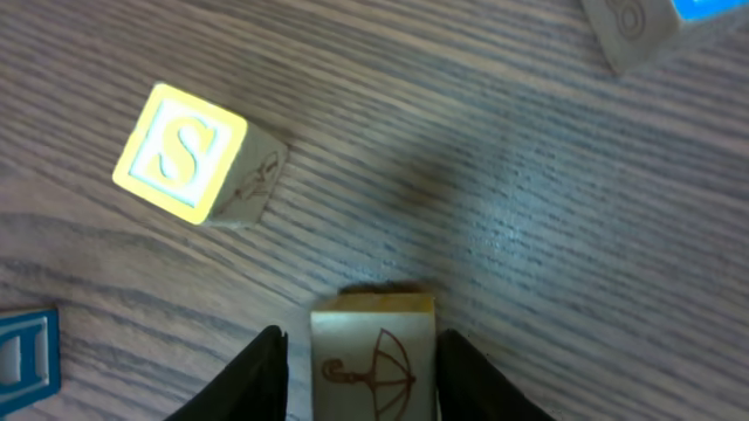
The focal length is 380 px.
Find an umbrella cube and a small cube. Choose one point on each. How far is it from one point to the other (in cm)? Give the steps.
Umbrella cube: pixel (372, 328), depth ≈ 8.6 cm
Small cube: pixel (201, 161), depth ≈ 9.7 cm
Offset in the image plane ≈ 5.9 cm
Depth offset = 9.7 − 8.6 = 1.1 cm
Distance = √(offset in the image plane² + depth offset²) = √(5.9² + 1.1²) = 6.0 cm
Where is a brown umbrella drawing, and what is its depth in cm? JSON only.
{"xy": [334, 373], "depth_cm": 8.5}
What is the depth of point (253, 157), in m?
0.105
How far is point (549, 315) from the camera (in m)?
0.111
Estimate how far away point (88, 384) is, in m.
0.131
